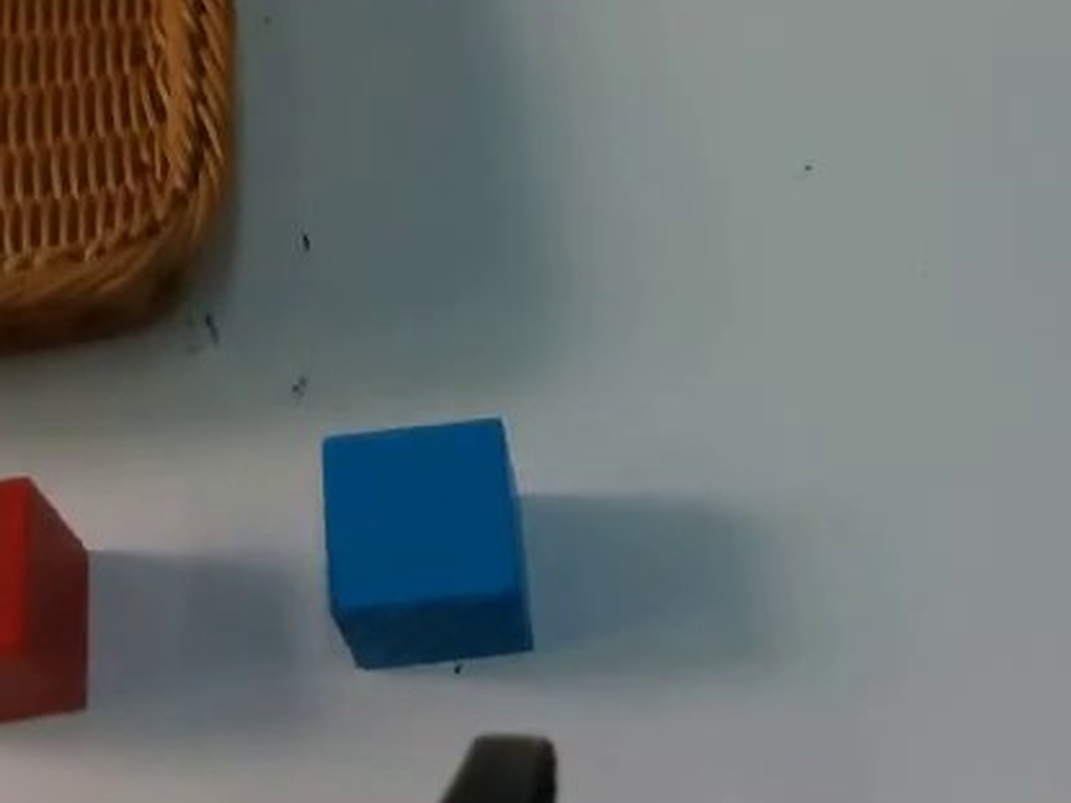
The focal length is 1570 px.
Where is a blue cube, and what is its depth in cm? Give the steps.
Position in the image: (427, 543)
Edges: (413, 427), (434, 661)
Size in the image = sqrt((434 - 413)^2 + (661 - 427)^2) = 235 px
True size ≈ 6.6 cm
Depth = focal length * true size / size in the image = 1570 * 6.6 / 235 = 44.1 cm
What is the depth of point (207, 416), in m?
0.48
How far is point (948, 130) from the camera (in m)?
0.53
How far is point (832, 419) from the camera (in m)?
0.48
